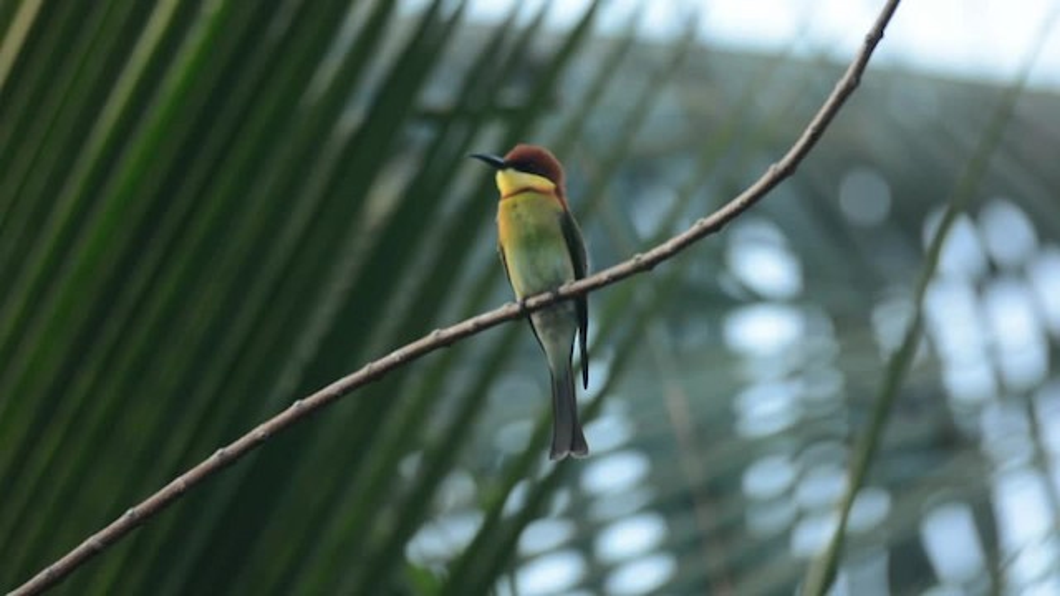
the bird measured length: 0.18 m
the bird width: 0.05 m
